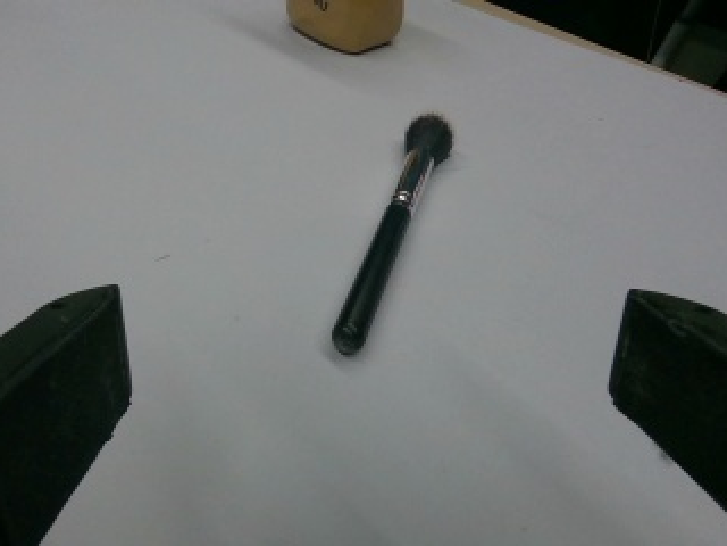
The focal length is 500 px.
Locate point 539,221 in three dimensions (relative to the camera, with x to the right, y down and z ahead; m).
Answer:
(0.082, -0.024, 0.239)

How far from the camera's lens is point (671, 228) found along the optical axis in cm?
25.2

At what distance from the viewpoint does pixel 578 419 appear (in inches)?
6.58

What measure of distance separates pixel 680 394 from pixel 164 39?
1.138 feet

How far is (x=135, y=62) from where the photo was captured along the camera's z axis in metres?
0.29

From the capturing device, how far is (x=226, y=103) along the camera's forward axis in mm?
273

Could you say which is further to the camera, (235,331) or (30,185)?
(30,185)

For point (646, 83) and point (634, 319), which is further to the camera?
point (646, 83)

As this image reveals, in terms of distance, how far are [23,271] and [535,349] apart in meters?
0.19

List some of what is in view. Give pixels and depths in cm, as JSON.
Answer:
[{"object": "brush", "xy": [389, 240], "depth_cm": 19.7}]

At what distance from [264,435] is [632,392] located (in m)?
0.10

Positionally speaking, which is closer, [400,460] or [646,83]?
[400,460]

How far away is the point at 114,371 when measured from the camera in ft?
0.26

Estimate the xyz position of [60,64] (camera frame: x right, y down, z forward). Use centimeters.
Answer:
(-18.0, -12.4, 27.8)

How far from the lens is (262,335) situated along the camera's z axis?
169mm

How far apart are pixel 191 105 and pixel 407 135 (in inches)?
4.73

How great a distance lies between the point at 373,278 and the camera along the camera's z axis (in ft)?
0.59

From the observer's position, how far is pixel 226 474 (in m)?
0.14
